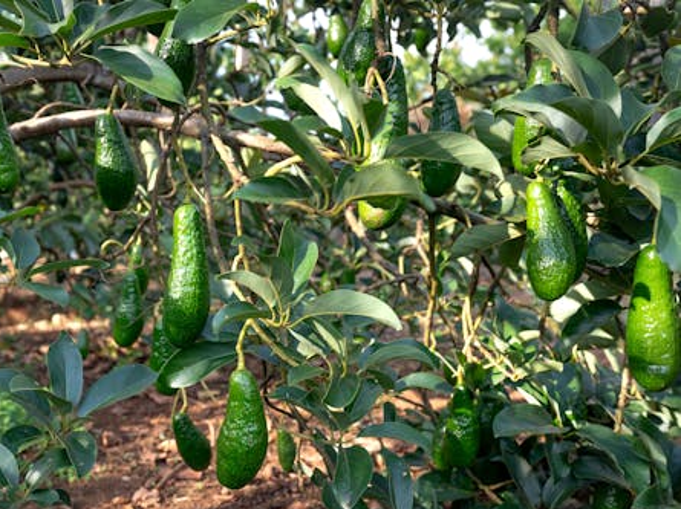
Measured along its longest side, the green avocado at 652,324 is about 14 cm.
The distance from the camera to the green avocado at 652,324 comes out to 110 cm.
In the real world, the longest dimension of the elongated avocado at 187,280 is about 14 cm.
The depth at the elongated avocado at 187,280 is 109 cm.
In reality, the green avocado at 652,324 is 5 cm wide.
